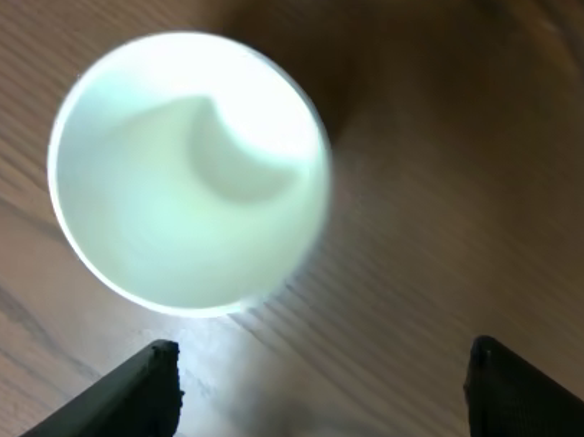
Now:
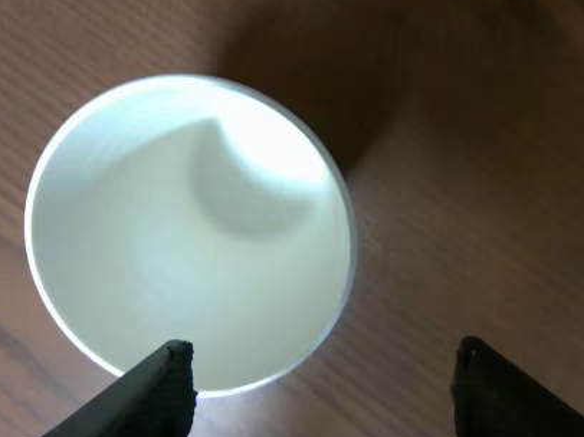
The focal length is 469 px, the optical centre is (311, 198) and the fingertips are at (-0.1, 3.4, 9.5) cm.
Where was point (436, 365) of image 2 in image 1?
[408, 325]
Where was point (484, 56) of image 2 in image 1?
[448, 41]
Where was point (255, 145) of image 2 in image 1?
[245, 121]
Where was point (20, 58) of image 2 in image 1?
[34, 38]
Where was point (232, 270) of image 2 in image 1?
[220, 232]
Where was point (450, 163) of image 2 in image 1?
[419, 134]
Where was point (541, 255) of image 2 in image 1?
[497, 218]
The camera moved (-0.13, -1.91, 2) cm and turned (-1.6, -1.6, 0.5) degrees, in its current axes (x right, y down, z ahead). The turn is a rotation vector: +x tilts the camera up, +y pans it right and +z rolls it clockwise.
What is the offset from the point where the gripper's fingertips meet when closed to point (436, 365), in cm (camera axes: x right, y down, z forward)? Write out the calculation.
In image 1: (408, 325)
Lens distortion: small
Corrected for the turn = (408, 325) rotated by (1.6, 1.6, -0.5) degrees = (422, 311)
Parallax in y = 311 - 365 = -54 px
Pixels from centre = 311 - 198 = 113 px
Depth = (focal length · move down - pixels from centre · move ahead) / parallax = (469 · (-1.91) - 113 · 2) / (-54) = (-895.79 - 226) / (-54) = -1121.79 / (-54) = 20.8 cm
Right of the camera = (x - centre x) · depth / focal length = (436 - 311) · 20.8 / 469 = 5.5 cm
Down from the camera = (y - centre y) · depth / focal length = (365 - 198) · 20.8 / 469 = 7.4 cm
Offset = (right, down, depth) - fingertips = (5.5, 7.4, 20.8) - (-0.1, 3.4, 9.5) = (5.6, 4.0, 11.3) cm
Between the fingers? no
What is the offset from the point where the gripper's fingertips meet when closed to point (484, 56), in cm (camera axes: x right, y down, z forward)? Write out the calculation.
In image 1: (448, 41)
Lens distortion: small
Corrected for the turn = (448, 41) rotated by (1.6, 1.6, -0.5) degrees = (462, 24)
Parallax in y = 24 - 56 = -32 px
Pixels from centre = 24 - 198 = -174 px
Depth = (focal length · move down - pixels from centre · move ahead) / parallax = (469 · (-1.91) - (-174) · 2) / (-32) = (-895.79 - (-348)) / (-32) = -547.79 / (-32) = 17.1 cm
Right of the camera = (x - centre x) · depth / focal length = (484 - 311) · 17.1 / 469 = 6.3 cm
Down from the camera = (y - centre y) · depth / focal length = (56 - 198) · 17.1 / 469 = -5.2 cm
Offset = (right, down, depth) - fingertips = (6.3, -5.2, 17.1) - (-0.1, 3.4, 9.5) = (6.4, -8.6, 7.6) cm
Between the fingers? no
